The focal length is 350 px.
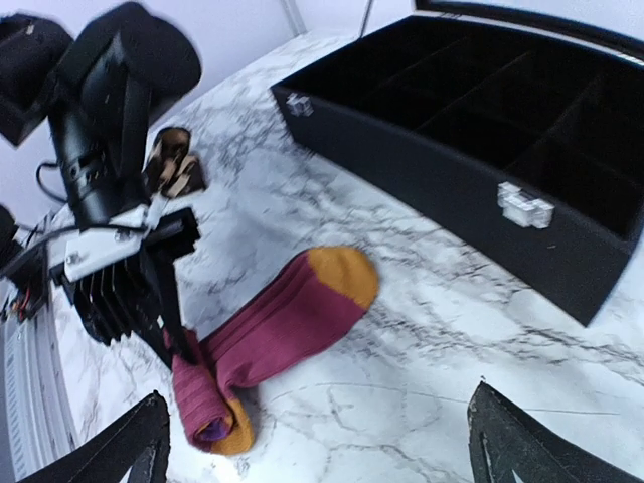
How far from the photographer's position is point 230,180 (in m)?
0.392

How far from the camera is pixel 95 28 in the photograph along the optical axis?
0.431 feet

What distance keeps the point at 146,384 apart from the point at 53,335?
0.196m

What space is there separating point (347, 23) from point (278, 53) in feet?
0.554

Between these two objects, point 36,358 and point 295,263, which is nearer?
point 295,263

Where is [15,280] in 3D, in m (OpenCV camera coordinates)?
(-0.460, 0.063, 0.396)

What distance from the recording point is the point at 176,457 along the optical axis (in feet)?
0.641

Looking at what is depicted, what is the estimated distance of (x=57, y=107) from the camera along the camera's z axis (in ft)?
0.578

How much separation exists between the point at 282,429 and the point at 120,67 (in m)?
0.223

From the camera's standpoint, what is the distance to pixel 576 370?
152mm

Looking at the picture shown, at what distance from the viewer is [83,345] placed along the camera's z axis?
0.973 feet

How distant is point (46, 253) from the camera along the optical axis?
18.44 inches

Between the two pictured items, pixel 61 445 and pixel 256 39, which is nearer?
pixel 61 445

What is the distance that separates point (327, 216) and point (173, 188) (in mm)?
231

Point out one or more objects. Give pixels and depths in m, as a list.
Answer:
- short roll (206,413): 0.180 m

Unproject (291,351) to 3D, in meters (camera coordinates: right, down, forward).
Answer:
(-0.015, 0.073, 0.217)

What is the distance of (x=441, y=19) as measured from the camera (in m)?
0.365

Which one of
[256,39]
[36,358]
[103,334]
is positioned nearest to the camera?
[103,334]
